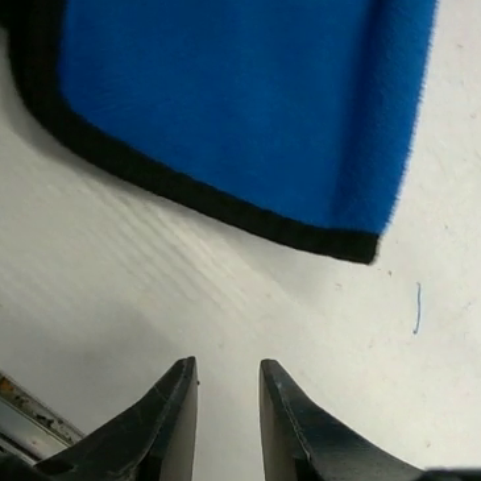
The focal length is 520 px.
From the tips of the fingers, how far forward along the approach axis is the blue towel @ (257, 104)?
7.8 centimeters.
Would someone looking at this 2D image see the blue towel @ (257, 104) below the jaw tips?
No.
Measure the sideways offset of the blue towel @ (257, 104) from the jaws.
Right: 1.0 centimeters.
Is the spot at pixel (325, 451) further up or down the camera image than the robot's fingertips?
Down.
